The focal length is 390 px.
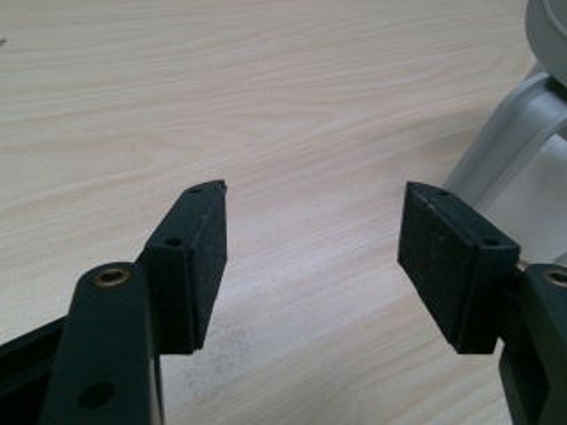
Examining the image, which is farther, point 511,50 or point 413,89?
point 511,50

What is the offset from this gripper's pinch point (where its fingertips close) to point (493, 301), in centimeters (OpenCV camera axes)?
(3.2, 1.7, -3.2)

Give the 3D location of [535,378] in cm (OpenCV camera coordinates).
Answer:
(4.4, 2.9, 6.6)

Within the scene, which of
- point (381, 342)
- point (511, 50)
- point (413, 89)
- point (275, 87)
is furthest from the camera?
point (511, 50)

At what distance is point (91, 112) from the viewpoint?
23.4 centimetres

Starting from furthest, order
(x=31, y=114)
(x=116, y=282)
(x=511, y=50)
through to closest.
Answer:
(x=511, y=50)
(x=31, y=114)
(x=116, y=282)

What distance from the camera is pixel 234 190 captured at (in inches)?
8.20

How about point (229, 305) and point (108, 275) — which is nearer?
point (108, 275)

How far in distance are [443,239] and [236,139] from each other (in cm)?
16.9

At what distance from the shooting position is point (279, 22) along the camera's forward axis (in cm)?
34.7

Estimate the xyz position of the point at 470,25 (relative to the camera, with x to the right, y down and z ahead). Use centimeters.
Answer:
(20.1, -20.1, 40.7)

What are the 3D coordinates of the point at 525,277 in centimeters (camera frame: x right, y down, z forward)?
(4.6, 1.2, 7.2)

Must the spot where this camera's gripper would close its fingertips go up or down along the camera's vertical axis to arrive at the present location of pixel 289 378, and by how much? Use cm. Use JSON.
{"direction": "down", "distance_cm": 6.3}

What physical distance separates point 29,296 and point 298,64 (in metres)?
0.239

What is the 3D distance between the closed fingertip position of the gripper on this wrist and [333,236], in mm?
87

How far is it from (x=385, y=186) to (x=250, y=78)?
12.9cm

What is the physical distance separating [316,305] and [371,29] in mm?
297

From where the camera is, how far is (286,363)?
15.3 cm

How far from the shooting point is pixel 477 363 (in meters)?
0.163

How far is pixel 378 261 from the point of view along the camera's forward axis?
0.625 ft

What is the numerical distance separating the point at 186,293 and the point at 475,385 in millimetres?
138

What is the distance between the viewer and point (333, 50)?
0.325m

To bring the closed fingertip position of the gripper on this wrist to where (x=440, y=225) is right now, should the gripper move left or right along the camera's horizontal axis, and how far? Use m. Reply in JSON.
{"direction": "right", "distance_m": 0.025}

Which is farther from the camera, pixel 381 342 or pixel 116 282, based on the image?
pixel 381 342

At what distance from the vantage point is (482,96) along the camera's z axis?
1.018ft

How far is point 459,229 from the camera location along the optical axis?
83 mm

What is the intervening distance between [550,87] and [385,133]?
12.1cm
